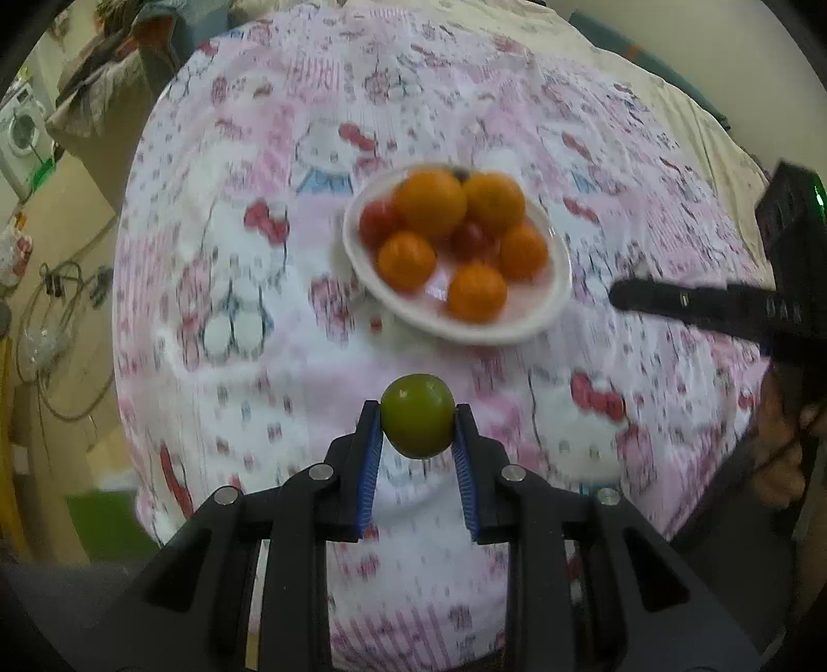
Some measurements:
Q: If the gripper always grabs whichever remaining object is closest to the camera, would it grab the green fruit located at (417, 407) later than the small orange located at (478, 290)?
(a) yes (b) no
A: (b)
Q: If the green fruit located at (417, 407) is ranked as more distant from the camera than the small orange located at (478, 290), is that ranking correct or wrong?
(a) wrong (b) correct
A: (a)
